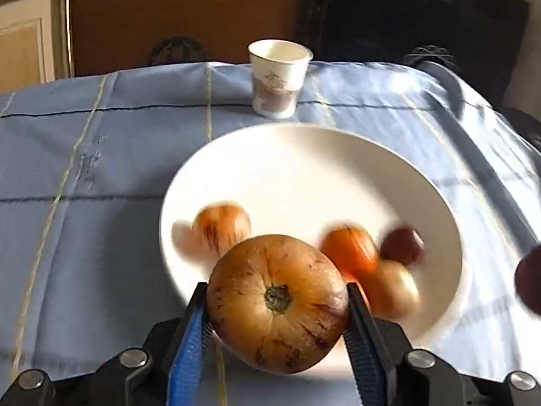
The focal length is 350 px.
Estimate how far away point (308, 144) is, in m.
0.37
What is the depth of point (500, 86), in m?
1.34
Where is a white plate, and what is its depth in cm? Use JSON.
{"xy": [424, 195], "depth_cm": 32.9}
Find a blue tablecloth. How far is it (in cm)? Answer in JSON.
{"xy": [22, 195], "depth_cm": 30.0}
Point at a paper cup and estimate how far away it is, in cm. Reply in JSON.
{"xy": [279, 77], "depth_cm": 39.3}
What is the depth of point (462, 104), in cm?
51.7
